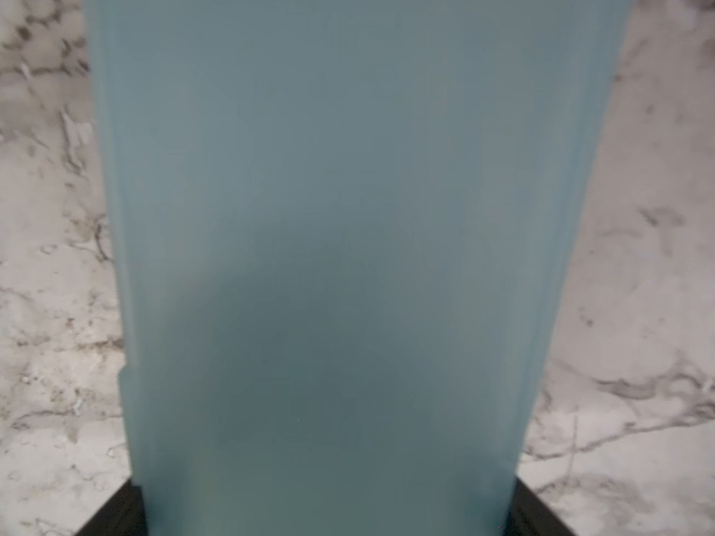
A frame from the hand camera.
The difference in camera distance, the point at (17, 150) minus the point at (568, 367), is -0.05 m.
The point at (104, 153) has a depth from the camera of 0.08 m.
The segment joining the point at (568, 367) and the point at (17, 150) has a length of 0.16 m.
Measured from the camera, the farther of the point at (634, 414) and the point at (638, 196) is the point at (634, 414).
